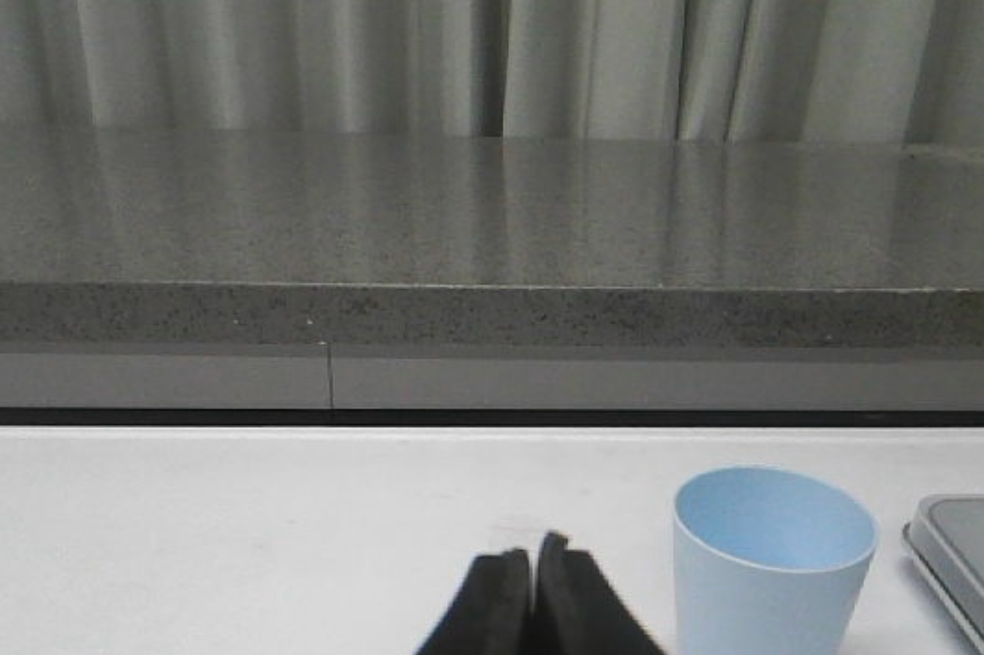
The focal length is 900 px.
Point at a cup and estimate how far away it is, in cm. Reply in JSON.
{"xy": [774, 544], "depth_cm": 38.9}
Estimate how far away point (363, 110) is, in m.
1.123
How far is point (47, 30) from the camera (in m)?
1.106
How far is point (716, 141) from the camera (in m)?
1.141
